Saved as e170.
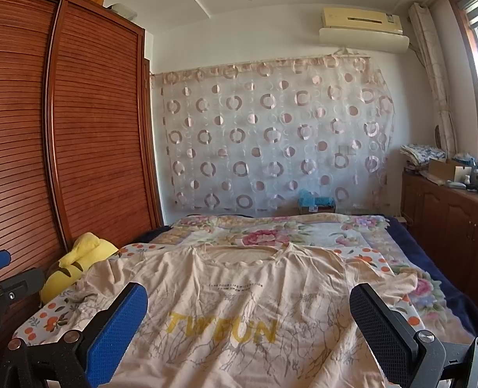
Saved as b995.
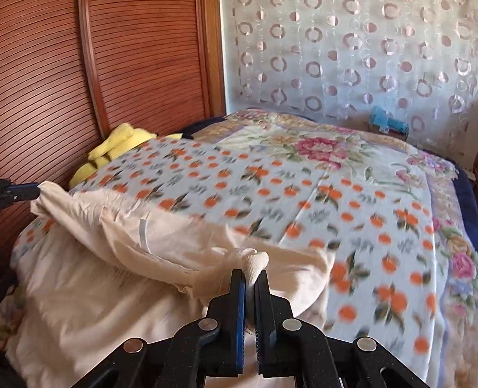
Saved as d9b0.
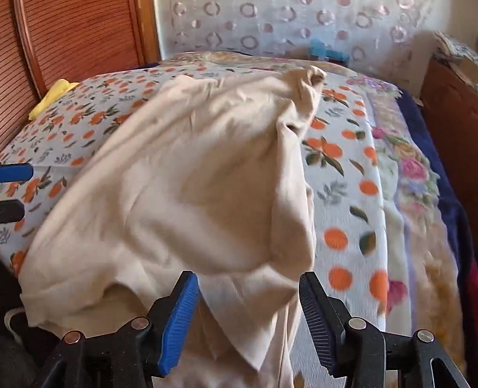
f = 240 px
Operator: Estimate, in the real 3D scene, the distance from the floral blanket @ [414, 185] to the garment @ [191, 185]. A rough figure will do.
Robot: 0.7 m
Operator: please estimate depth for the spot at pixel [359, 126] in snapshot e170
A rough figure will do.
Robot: 1.9 m
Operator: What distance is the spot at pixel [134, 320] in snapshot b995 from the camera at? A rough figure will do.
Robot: 0.2 m
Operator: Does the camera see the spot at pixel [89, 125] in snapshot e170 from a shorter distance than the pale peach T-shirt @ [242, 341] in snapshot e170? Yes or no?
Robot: no
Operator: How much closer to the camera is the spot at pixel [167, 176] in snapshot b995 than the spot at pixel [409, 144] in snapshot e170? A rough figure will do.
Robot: 1.4 m
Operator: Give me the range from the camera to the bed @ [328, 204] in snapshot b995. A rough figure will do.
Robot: 0.3 m
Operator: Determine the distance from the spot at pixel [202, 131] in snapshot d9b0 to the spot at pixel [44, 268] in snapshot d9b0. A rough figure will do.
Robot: 0.2 m
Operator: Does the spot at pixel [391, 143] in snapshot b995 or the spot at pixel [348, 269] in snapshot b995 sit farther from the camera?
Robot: the spot at pixel [391, 143] in snapshot b995
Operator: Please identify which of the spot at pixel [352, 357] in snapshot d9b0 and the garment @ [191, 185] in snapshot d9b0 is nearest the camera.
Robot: the spot at pixel [352, 357] in snapshot d9b0
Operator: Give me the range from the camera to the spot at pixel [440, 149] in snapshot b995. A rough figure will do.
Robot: 1.4 m
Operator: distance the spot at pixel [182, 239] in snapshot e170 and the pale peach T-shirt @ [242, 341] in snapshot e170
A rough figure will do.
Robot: 1.0 m
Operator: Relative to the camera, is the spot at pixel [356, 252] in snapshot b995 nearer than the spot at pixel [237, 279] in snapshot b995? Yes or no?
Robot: no
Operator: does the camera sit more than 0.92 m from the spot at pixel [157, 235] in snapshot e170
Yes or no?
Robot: yes
